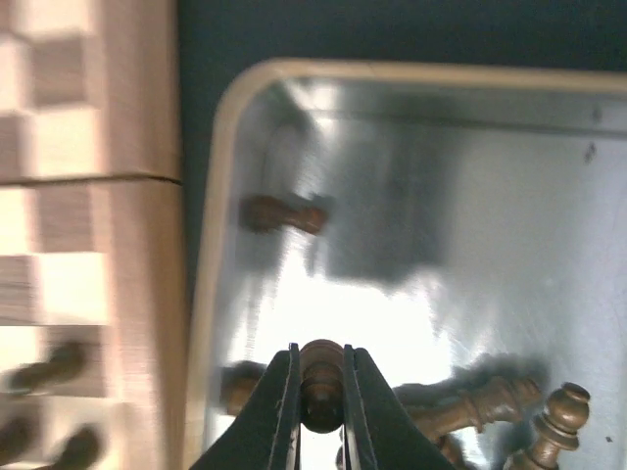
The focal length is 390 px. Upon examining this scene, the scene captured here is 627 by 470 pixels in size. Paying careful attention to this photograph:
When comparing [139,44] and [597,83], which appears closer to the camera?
[597,83]

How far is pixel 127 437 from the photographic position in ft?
0.51

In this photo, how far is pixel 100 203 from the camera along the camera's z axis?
0.15 metres

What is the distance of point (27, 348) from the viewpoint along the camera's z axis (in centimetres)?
16.0

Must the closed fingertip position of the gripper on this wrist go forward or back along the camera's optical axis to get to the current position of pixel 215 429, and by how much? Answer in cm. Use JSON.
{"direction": "forward", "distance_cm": 3.3}

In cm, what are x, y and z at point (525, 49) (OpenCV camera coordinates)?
(8.4, -7.3, 14.7)

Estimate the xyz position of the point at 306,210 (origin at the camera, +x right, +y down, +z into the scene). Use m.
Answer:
(-0.001, -0.010, 0.149)

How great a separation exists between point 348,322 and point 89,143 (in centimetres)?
12.7

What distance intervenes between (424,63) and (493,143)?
1.67 inches

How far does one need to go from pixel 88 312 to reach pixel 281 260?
0.08 metres

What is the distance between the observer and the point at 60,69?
0.15m

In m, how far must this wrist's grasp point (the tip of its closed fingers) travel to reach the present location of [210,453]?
0.05

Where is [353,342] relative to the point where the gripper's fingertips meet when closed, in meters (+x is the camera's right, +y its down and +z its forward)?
(0.015, 0.011, 0.065)

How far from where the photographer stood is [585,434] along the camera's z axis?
0.15 m

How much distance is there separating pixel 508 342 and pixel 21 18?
23.5cm

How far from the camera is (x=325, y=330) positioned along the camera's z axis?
162mm

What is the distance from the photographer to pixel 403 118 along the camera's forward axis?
0.492 feet

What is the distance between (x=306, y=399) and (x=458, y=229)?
0.308 feet

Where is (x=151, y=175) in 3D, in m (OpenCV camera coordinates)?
(-0.063, -0.024, 0.152)

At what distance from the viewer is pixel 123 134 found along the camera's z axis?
14.8 cm

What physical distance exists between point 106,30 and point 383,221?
0.434 ft

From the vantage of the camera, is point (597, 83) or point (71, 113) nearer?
point (597, 83)

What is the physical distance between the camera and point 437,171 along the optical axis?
15.1 cm

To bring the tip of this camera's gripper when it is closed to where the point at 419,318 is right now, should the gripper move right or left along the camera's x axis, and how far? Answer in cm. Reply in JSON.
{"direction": "right", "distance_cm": 4.2}
